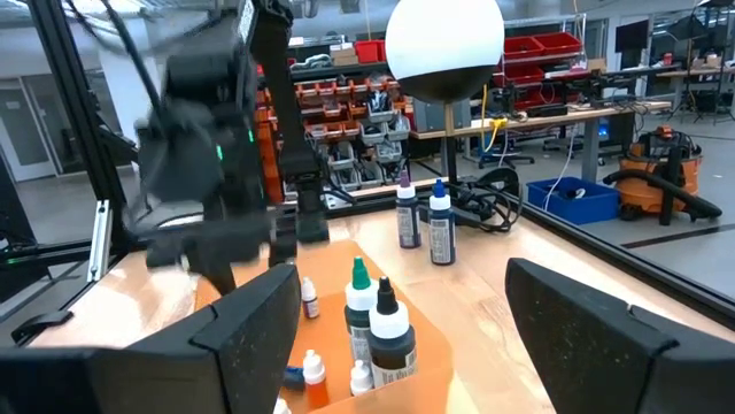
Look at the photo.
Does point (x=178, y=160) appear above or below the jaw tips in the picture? above
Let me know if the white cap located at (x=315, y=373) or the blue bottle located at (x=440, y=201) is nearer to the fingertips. the white cap
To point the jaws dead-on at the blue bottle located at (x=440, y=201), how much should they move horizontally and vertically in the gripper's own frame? right 8.3 cm, down 10.9 cm
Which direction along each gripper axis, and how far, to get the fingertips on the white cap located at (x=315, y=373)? left 5.4 cm, down 17.3 cm, forward 13.8 cm
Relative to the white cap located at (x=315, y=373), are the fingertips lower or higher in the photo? higher
